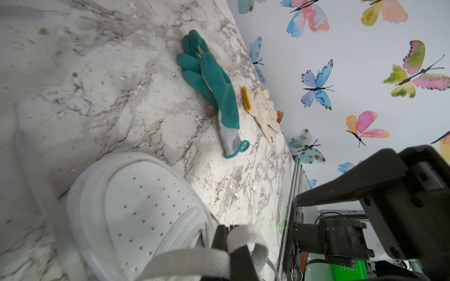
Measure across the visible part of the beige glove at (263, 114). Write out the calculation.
Real size ≈ 15.1 cm
Endpoints: (254, 90), (274, 141)
Size in the image = √((274 - 254)² + (141 - 90)²) = 55 px
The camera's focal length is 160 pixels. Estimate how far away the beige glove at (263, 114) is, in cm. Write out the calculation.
Depth = focal length · real size / size in the image = 160 · 15.1 / 55 = 43.9 cm
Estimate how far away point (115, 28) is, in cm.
18.4
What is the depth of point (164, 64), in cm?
22.6
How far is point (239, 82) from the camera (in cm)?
40.0
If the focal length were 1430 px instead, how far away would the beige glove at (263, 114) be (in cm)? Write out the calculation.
Depth = focal length · real size / size in the image = 1430 · 15.1 / 55 = 392.6 cm
